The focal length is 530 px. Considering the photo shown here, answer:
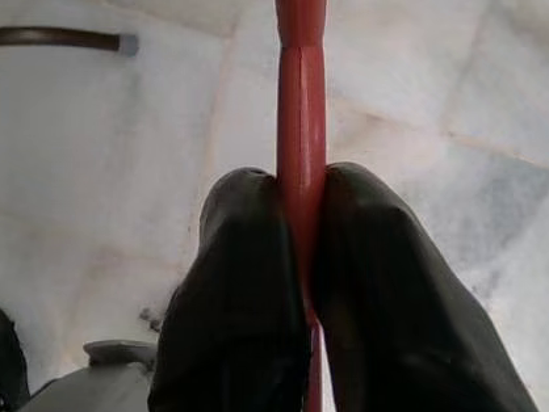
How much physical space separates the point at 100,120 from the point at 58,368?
307mm

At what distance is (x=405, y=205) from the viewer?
0.08 metres

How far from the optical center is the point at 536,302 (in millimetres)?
676

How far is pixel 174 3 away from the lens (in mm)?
647

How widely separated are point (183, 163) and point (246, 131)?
0.09 metres

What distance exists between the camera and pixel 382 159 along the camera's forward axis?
0.67 meters

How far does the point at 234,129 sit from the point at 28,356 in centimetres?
37.6

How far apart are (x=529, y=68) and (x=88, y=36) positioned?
54.4 centimetres

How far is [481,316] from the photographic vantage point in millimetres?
69

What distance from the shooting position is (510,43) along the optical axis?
2.220 feet

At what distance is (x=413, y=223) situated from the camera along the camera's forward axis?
7.6 cm

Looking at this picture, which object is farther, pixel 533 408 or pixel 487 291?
pixel 487 291

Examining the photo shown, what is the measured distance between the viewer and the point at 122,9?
644mm

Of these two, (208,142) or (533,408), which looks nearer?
(533,408)

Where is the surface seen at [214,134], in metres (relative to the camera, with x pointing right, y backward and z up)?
(-0.073, -0.646, 0.088)

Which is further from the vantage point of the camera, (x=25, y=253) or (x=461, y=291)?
(x=25, y=253)

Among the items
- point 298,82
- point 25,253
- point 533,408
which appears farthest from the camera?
point 25,253

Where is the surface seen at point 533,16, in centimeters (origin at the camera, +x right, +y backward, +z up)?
(31.8, -67.9, 23.4)

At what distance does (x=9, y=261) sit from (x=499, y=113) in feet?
2.06

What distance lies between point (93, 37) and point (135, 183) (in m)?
0.19

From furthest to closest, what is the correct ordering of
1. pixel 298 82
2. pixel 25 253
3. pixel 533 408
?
pixel 25 253 → pixel 298 82 → pixel 533 408

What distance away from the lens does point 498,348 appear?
68 mm

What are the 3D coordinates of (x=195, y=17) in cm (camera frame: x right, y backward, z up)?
(-9.8, -64.8, 23.5)
